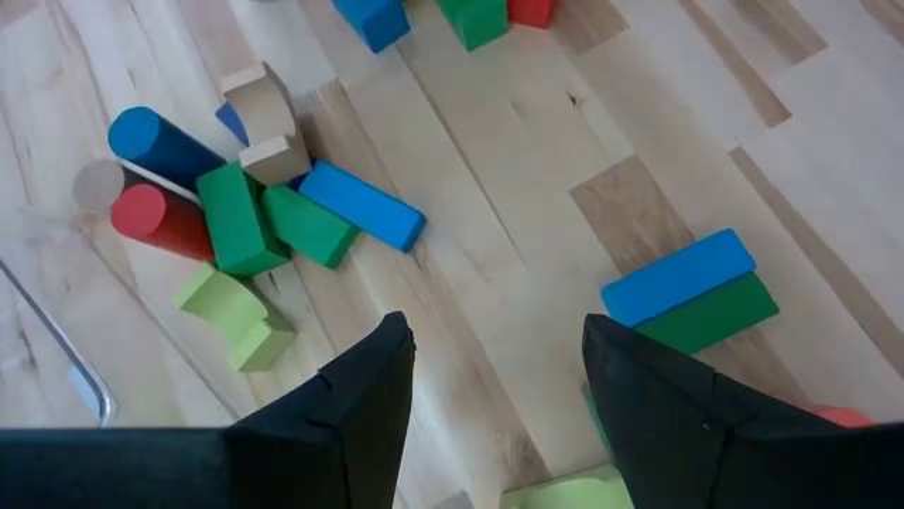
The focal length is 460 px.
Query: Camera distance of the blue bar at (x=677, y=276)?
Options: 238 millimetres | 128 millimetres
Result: 238 millimetres
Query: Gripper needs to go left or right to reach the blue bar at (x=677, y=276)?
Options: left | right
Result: right
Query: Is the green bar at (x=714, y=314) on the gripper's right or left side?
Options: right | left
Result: right
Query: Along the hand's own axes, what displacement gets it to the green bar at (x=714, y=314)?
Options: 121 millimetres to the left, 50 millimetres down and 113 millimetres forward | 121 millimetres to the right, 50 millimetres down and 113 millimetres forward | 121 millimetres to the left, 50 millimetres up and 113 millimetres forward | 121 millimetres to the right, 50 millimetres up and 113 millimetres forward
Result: 121 millimetres to the right, 50 millimetres down and 113 millimetres forward
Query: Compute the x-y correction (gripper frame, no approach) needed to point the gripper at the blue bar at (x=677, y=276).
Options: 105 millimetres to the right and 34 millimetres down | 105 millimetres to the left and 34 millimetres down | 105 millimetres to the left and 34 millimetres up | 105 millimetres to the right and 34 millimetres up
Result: 105 millimetres to the right and 34 millimetres down
